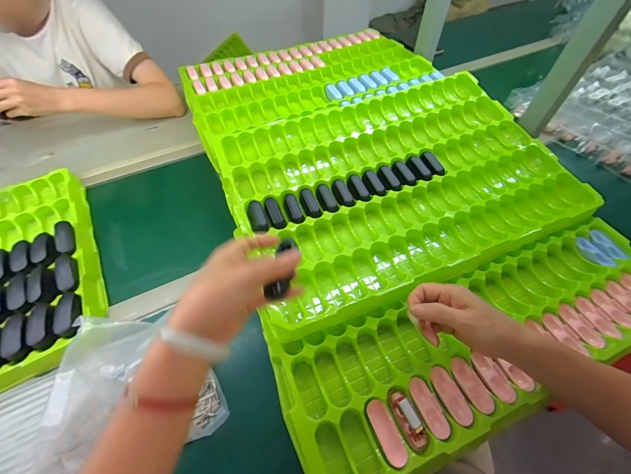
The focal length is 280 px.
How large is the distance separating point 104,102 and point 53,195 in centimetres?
22.3

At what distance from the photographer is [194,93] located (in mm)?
644

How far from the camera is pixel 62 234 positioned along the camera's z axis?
18.30 inches

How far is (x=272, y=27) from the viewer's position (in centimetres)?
160.6

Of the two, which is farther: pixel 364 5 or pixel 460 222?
pixel 364 5

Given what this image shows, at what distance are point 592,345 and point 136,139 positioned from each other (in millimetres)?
927

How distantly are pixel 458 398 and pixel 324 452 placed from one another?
17.3cm

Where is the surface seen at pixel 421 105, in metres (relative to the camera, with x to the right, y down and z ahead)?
(0.228, -0.283, 0.606)

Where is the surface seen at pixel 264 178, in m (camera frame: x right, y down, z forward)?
(-0.093, -0.107, 0.516)

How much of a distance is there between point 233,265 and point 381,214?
0.303 metres

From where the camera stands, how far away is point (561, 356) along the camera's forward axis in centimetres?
28.9

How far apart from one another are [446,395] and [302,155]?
0.436 meters

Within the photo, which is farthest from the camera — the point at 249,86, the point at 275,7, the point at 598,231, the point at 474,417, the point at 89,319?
the point at 275,7

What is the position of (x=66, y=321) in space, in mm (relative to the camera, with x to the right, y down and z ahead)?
(-333, 112, 375)

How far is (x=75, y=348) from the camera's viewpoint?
0.350 metres

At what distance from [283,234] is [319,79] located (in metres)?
0.485

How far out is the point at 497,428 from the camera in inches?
12.30

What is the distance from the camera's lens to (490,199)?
0.475 m

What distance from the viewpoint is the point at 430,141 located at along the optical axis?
55.4cm

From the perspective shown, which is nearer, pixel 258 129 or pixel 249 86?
pixel 258 129

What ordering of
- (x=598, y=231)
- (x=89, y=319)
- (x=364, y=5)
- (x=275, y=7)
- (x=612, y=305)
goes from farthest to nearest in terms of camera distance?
(x=275, y=7) > (x=364, y=5) > (x=598, y=231) > (x=612, y=305) > (x=89, y=319)

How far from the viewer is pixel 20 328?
373 mm

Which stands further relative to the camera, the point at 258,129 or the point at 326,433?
the point at 258,129
